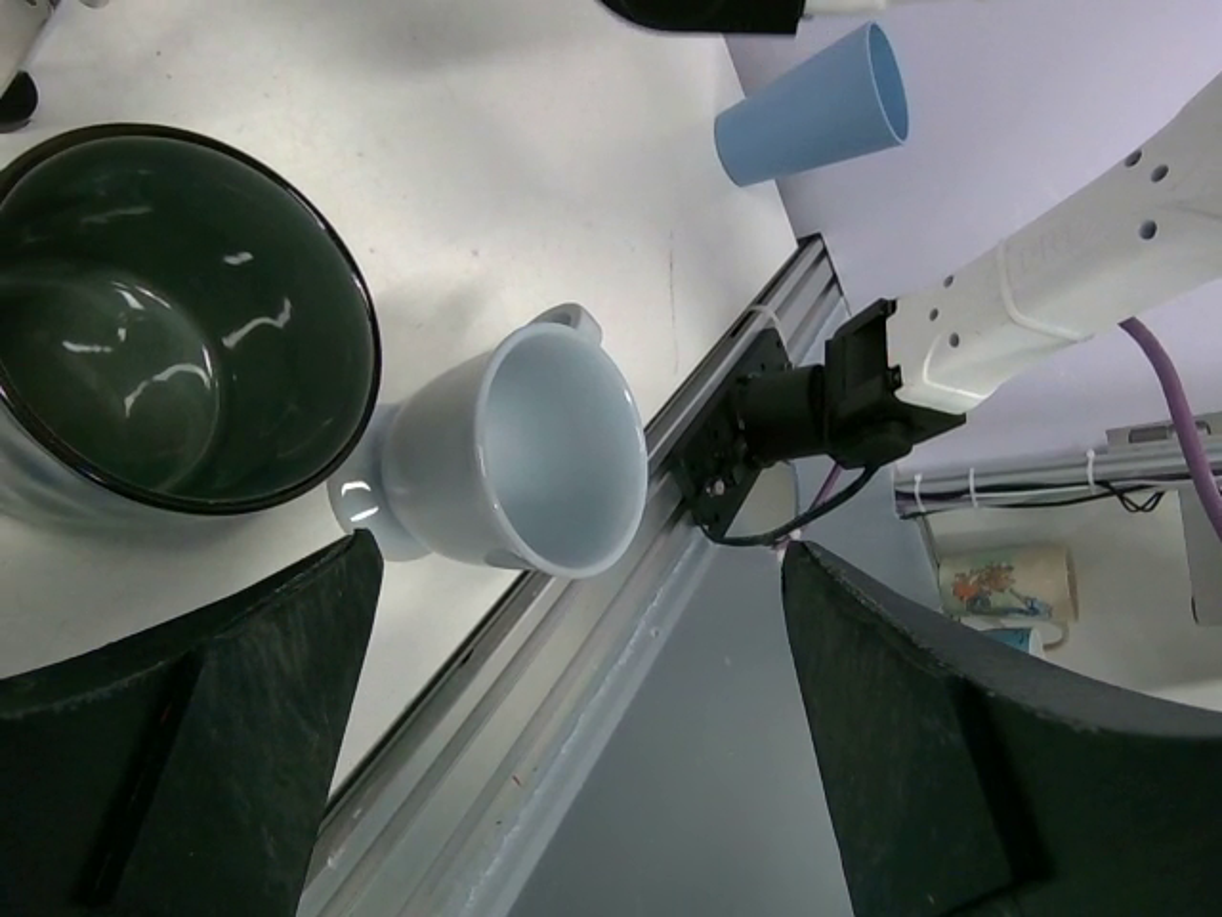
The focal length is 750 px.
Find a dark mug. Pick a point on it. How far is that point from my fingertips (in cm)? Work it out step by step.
Where the fingertips would meet: at (578, 552), depth ≈ 14.9 cm
Dark mug: at (193, 354), depth ≈ 24.1 cm
Ahead = object depth − fingertip depth = 24.1 − 14.9 = 9.2 cm
Right of the fingertips ≈ -12.9 cm
Down from the fingertips ≈ -5.3 cm
Total distance = √(ahead² + right² + down²) = √(9.2² + (-12.9)² + (-5.3)²) = 16.7 cm
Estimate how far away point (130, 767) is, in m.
0.073
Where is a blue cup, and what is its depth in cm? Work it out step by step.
Position in the image: (837, 109)
Edge pixels: (714, 131), (902, 79)
Span in pixels = √((902 − 714)² + (131 − 79)²) = 195 px
True span ≈ 14.4 cm
Distance from the camera = focal length × true span / span in pixels = 750 × 14.4 / 195 = 55.4 cm
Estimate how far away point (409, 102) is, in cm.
34.1
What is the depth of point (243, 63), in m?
0.279
